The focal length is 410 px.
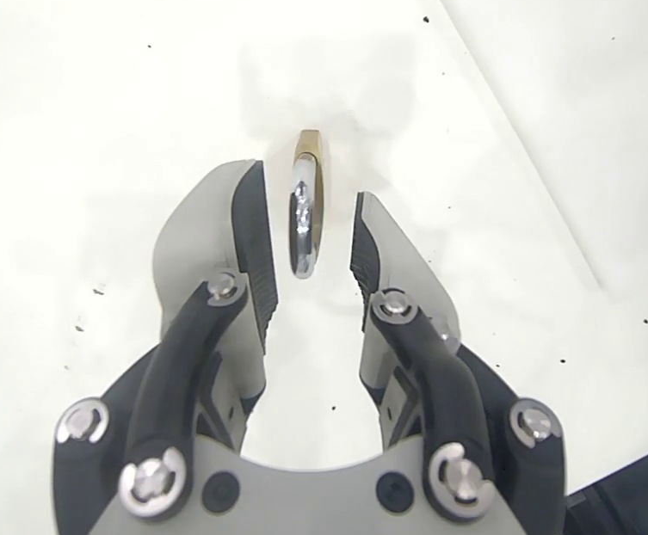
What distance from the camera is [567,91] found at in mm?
156

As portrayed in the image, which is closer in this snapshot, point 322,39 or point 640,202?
point 322,39

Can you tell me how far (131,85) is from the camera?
0.501 ft

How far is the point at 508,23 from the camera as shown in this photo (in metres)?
0.144

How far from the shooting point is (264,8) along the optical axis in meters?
0.141

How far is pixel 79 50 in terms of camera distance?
0.146 meters

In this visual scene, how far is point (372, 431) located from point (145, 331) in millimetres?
129

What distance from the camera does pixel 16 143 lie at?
16.1 cm

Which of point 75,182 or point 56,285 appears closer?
point 75,182

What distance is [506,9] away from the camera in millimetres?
142

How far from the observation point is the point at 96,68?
14.9 cm

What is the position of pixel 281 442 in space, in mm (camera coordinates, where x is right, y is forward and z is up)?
(-23, 235, -94)

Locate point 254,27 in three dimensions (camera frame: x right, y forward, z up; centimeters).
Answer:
(-2.6, 14.5, 9.1)

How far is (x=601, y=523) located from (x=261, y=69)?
0.859 metres

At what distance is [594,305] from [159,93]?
0.221m

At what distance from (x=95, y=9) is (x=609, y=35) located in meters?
0.199

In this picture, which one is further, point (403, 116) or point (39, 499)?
point (39, 499)
